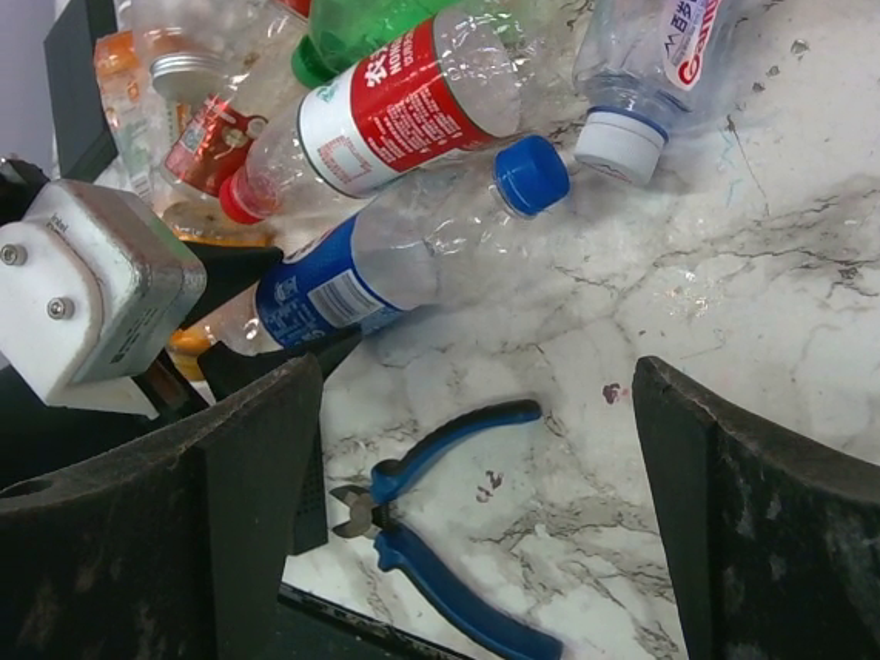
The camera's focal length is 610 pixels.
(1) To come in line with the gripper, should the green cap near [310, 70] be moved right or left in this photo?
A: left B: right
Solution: B: right
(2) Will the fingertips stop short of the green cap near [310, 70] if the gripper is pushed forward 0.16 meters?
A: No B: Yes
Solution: B: Yes
